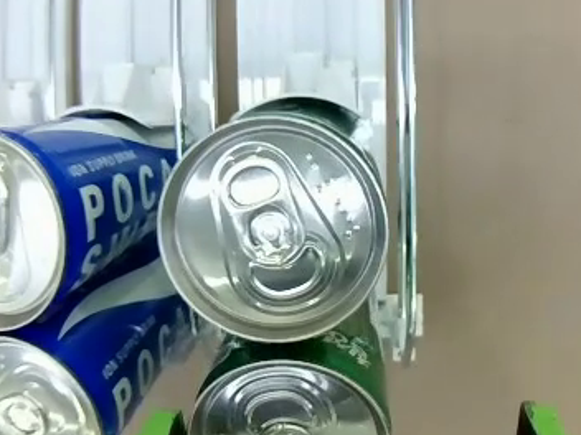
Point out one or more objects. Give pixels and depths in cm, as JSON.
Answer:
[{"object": "green can", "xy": [288, 432], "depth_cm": 14.0}]

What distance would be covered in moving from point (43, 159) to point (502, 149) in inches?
7.77

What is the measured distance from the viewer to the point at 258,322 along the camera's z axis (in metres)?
0.14

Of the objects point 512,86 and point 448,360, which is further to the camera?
point 448,360

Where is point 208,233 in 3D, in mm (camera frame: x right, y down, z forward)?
(-18, 3, 132)

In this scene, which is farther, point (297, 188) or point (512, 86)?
point (512, 86)

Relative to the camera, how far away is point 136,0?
0.26 metres

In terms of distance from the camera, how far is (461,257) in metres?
0.27

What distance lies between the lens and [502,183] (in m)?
0.26

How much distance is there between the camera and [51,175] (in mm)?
141

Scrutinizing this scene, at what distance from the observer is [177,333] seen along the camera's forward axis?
22.5 cm

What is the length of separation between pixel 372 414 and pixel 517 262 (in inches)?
6.29

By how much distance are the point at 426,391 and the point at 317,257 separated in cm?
18.7

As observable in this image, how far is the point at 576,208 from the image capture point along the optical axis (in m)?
0.26

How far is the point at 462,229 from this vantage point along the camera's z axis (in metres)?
0.27

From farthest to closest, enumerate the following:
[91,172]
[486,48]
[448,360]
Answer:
[448,360] → [486,48] → [91,172]

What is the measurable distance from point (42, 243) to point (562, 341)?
245mm

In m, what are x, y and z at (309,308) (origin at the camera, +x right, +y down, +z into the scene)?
(0.004, 0.020, 0.134)
